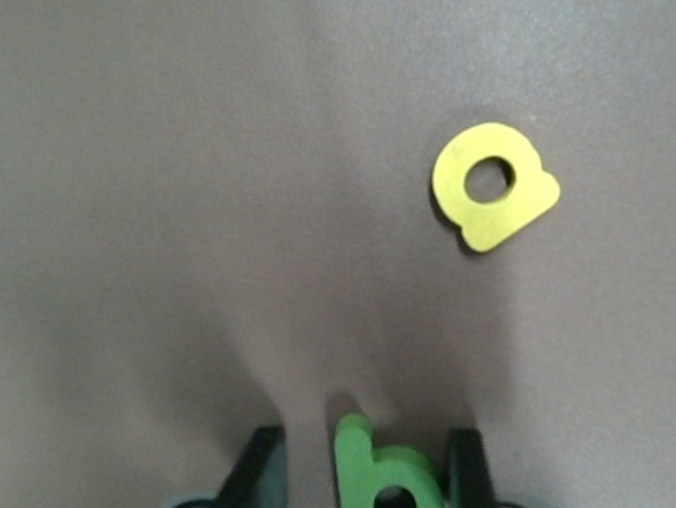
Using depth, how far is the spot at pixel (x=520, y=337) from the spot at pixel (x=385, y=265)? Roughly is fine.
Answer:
about 4 cm
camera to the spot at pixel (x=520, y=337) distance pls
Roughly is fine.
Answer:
about 15 cm
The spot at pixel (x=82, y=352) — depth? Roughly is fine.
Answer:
about 16 cm
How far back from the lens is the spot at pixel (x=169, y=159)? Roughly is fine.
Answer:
about 15 cm
